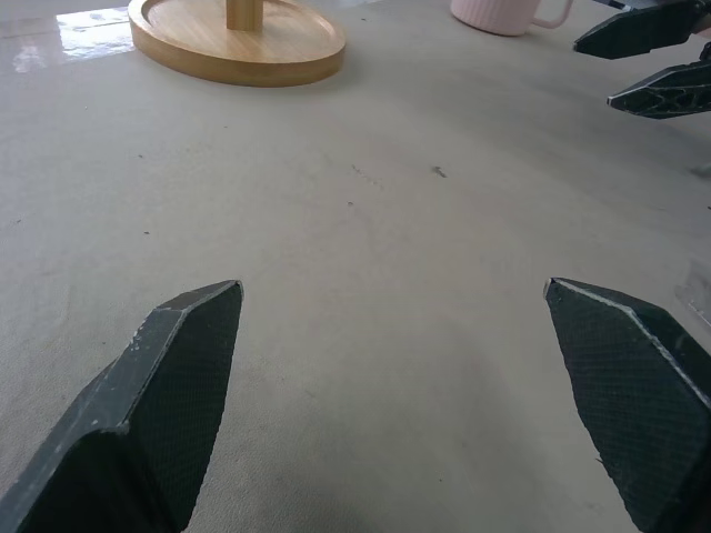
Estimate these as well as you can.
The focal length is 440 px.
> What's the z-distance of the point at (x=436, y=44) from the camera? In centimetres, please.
34.9
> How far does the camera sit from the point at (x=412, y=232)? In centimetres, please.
17.4
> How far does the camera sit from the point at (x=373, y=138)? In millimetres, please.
222
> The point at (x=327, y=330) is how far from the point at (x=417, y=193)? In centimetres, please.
8.5
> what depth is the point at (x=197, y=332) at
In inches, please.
3.0
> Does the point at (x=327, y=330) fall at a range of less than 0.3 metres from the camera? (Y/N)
Y
